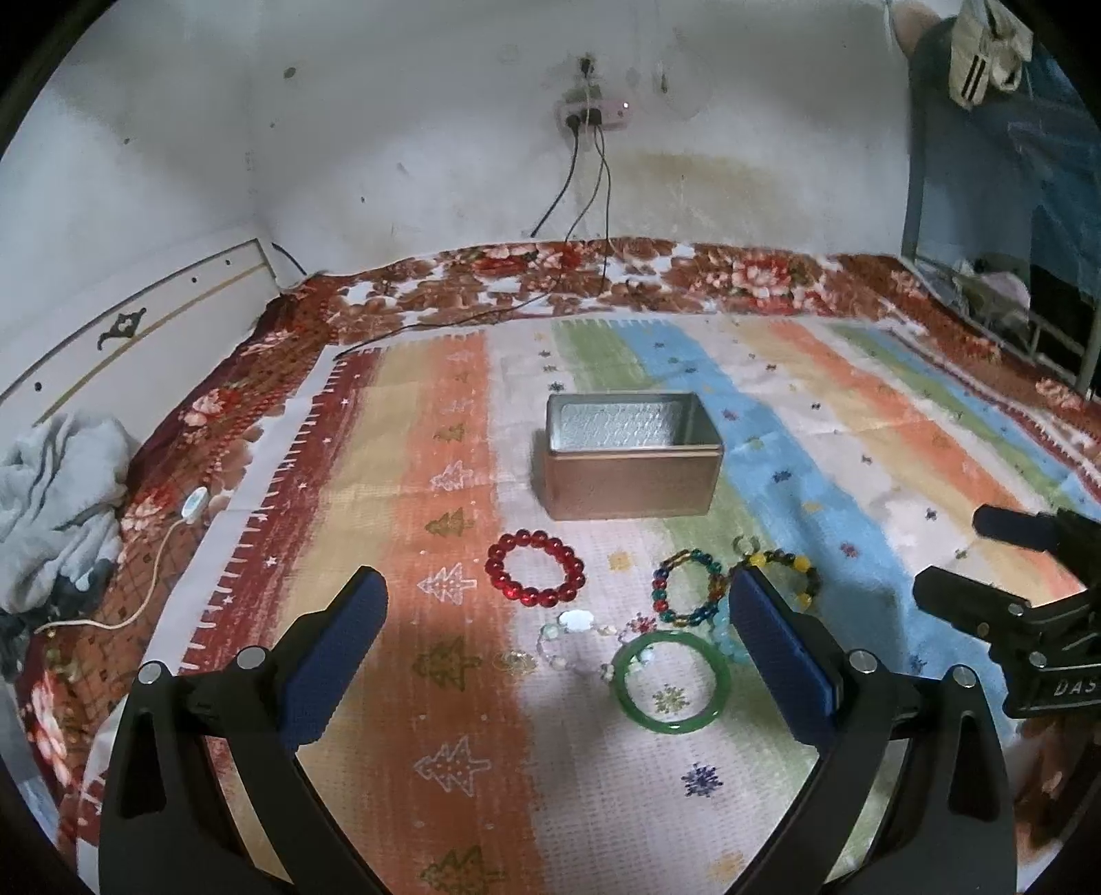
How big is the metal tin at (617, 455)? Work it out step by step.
Real size: about 14.4 cm
Opposite edges: (541, 458), (723, 451)
Size in pixels = sqrt((723 - 541)^2 + (458 - 451)^2) = 182 px
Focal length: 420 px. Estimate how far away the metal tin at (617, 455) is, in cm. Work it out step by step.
Distance from the camera = focal length * real size / size in pixels = 420 * 14.4 / 182 = 33.2 cm
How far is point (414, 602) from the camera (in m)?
0.28
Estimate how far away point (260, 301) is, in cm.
87.7
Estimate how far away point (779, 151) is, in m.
0.89
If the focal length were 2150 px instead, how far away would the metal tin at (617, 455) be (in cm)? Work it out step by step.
Distance from the camera = focal length * real size / size in pixels = 2150 * 14.4 / 182 = 170.1 cm
